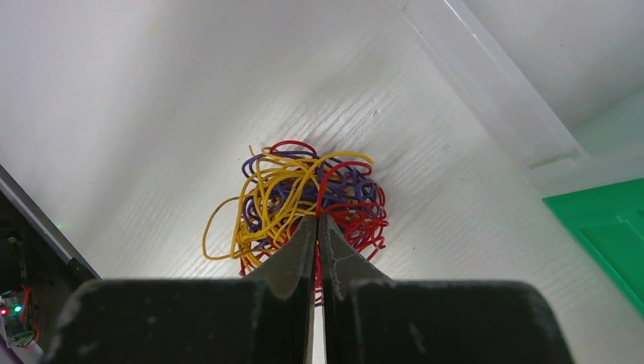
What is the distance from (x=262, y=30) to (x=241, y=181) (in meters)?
0.098

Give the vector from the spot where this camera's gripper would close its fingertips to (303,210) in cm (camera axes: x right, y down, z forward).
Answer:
(-0.7, -0.2, 2.4)

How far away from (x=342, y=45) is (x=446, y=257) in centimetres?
13.8

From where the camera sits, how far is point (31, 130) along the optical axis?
11.05 inches

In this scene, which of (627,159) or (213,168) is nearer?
(627,159)

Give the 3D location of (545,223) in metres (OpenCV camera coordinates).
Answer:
(0.120, 0.022, 0.174)

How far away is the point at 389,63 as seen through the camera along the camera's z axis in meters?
0.182

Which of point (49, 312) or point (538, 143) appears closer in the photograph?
point (538, 143)

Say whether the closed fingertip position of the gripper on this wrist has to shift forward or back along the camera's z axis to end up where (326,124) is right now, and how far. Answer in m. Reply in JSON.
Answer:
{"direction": "forward", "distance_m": 0.050}

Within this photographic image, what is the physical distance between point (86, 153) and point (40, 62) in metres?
0.080

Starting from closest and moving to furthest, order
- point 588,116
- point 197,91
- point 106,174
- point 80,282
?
point 588,116 → point 197,91 → point 106,174 → point 80,282

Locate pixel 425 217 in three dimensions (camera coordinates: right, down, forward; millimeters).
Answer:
(62, 20, 193)

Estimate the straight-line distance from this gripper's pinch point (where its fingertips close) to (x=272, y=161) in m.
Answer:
0.063

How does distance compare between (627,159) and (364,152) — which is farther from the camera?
(364,152)

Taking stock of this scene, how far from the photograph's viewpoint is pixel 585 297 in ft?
0.574

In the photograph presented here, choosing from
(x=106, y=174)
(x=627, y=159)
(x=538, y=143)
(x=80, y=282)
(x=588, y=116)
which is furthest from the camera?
(x=80, y=282)

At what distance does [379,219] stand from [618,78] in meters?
0.132

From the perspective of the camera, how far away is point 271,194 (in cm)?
18.2

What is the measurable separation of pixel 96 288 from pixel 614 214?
16.2 cm

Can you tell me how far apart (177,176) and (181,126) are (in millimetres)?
38

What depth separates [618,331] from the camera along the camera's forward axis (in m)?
0.174

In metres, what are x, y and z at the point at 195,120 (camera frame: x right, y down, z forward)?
(-0.087, -0.043, 0.228)

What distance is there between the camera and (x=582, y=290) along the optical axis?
0.573ft

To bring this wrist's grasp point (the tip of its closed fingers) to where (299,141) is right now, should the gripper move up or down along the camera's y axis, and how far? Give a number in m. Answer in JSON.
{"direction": "up", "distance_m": 0.043}

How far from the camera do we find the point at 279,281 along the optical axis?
76 mm

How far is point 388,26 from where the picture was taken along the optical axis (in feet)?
0.586

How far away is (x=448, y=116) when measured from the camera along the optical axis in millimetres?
178
